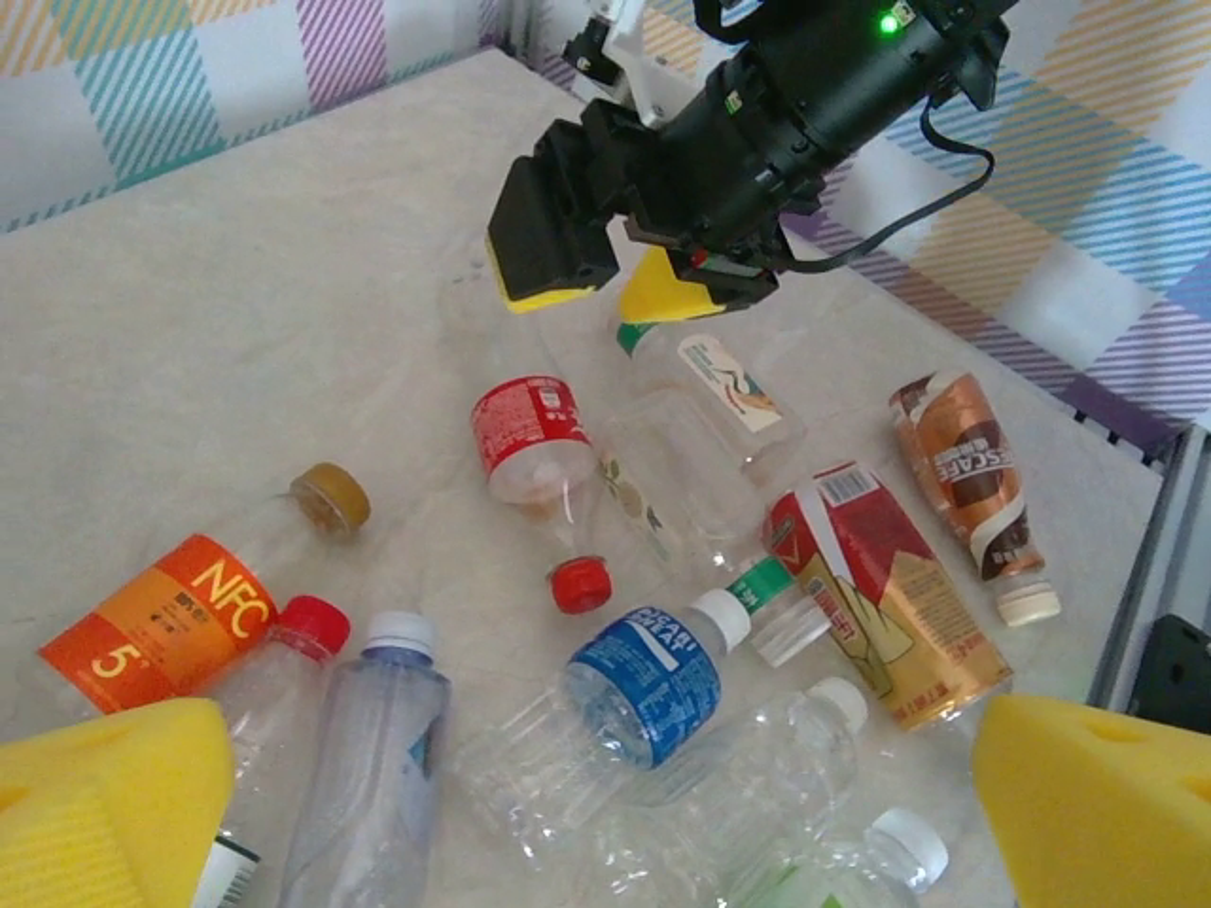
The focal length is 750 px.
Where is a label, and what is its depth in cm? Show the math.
Pixel: (195, 610)
Opposite edges: (126, 586), (201, 688)
Apparent size = √((201 - 126)² + (688 - 586)²) = 127 px
Actual size ≈ 5.3 cm
Distance from the camera = focal length · actual size / apparent size = 750 · 5.3 / 127 = 31.3 cm
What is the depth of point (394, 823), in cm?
29.9
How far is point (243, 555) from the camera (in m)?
0.356
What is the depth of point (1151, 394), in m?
0.613
